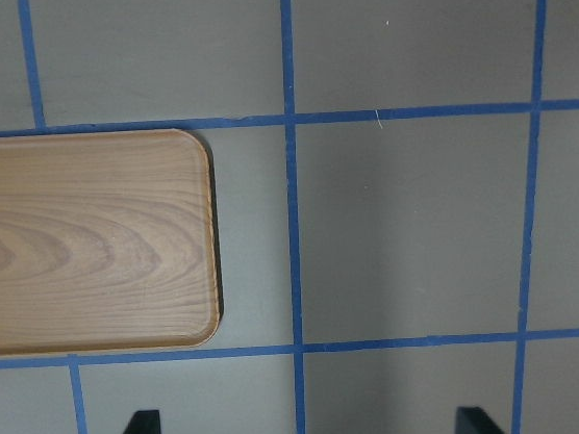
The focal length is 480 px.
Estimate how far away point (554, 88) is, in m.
0.466
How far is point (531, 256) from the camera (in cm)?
50.0
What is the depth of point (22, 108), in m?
0.462
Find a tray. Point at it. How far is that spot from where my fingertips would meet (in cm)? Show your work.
Where the fingertips would meet: pixel (304, 420), depth: about 16.0 cm
Tray: pixel (73, 239), depth: about 48.7 cm
Ahead = object depth - fingertip depth = 48.7 - 16.0 = 32.7 cm
Right of the fingertips: about -21.0 cm
Down from the fingertips: about -6.3 cm
Distance = sqrt(ahead^2 + right^2 + down^2) = sqrt(32.7^2 + (-21.0)^2 + (-6.3)^2) = 39.4 cm
